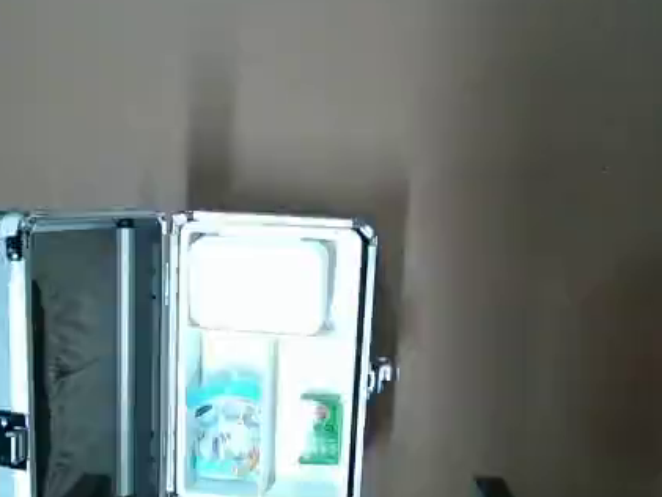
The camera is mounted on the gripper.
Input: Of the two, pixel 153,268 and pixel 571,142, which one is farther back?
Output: It's pixel 571,142.
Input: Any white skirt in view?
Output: no
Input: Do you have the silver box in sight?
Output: yes
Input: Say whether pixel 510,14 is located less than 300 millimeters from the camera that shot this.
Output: no
